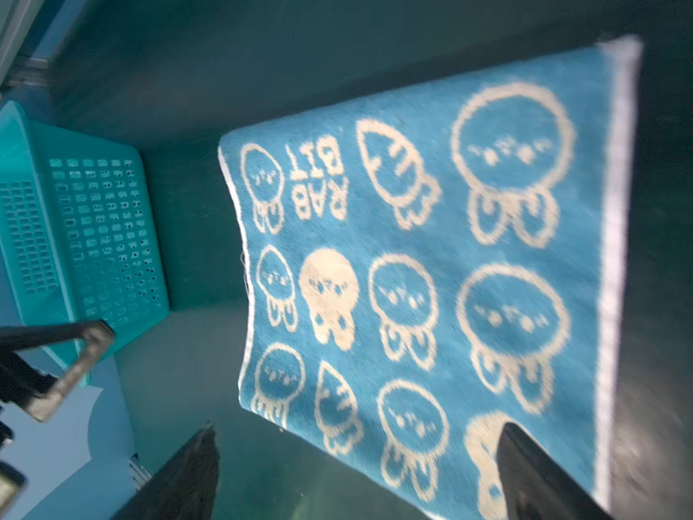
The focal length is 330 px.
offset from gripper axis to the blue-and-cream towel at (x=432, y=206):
Right by 5 cm / up by 3 cm
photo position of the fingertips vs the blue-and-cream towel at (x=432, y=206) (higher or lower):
Lower
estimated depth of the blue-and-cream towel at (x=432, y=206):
18 cm
